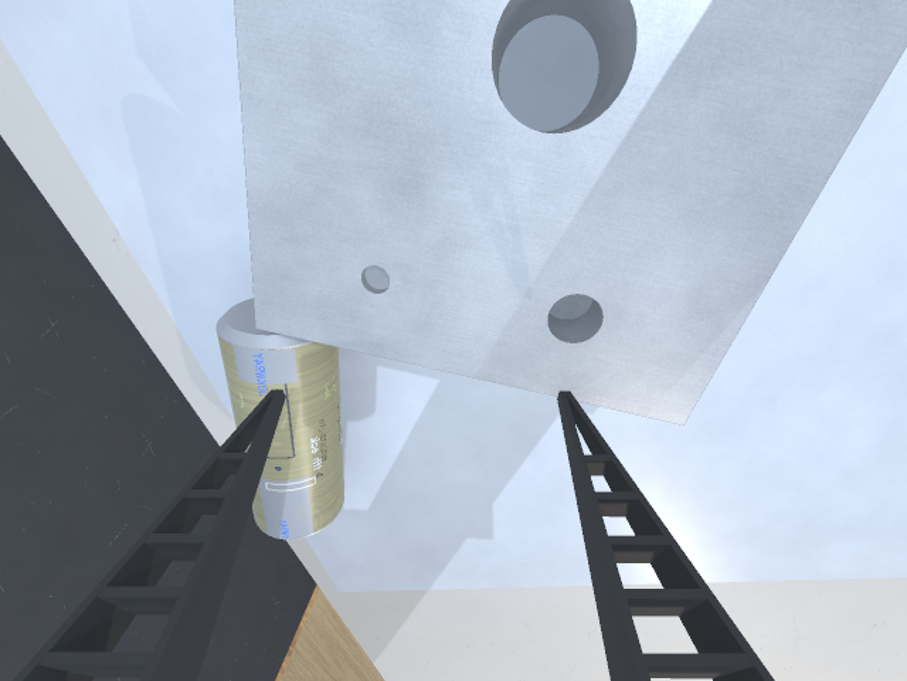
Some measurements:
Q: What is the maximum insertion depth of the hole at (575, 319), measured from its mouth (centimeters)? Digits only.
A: 2
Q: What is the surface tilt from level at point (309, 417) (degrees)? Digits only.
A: 49
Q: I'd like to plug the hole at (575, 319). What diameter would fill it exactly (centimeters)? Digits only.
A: 2
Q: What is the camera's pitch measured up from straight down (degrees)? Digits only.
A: 29
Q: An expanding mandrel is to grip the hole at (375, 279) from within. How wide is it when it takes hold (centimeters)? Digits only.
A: 1
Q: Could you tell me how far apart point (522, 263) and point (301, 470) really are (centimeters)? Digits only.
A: 16
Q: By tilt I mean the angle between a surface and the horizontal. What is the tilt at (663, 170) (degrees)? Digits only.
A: 0
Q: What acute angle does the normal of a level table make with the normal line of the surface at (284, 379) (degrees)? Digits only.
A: 29
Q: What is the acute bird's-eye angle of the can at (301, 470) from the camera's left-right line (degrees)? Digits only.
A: 84
